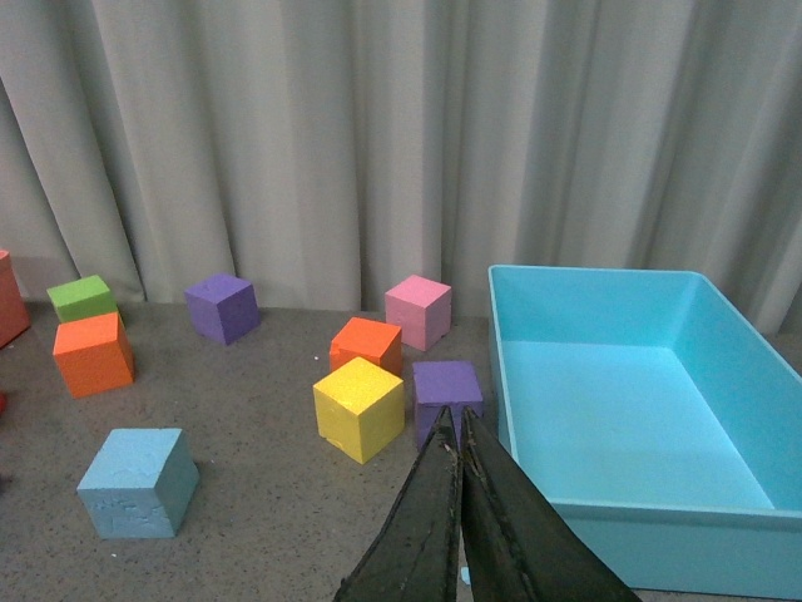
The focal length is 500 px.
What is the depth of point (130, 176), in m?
0.634
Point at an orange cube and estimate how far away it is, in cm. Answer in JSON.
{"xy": [93, 354], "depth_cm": 52.1}
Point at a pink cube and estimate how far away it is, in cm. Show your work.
Location: (419, 301)
Edges: (417, 276), (417, 348)
Span in pixels = 348 − 276 = 72 px
True span ≈ 9.1 cm
Depth = focal length × true span ÷ span in pixels = 500 × 9.1 ÷ 72 = 63.2 cm
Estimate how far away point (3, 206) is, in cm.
64.5
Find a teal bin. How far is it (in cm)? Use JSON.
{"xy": [649, 410], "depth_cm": 51.3}
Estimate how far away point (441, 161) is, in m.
0.595
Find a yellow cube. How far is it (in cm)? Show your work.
Location: (360, 398)
Edges: (330, 372), (389, 441)
Span in pixels = √((389 − 330)² + (441 − 372)²) = 91 px
True span ≈ 8.5 cm
Depth = focal length × true span ÷ span in pixels = 500 × 8.5 ÷ 91 = 46.7 cm
